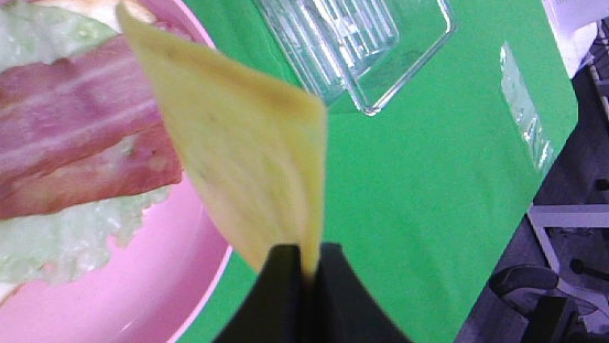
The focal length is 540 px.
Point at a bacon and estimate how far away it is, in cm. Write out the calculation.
Pixel: (33, 119)
Opposite edges: (14, 67), (59, 166)
Span in the image = √((59 - 14)² + (166 - 67)²) = 109 px
Actual span ≈ 4.4 cm
Distance = focal length · actual span / span in the image = 540 · 4.4 / 109 = 21.8 cm
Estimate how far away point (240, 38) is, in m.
0.336
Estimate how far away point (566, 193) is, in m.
2.219
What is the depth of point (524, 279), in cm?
77.8
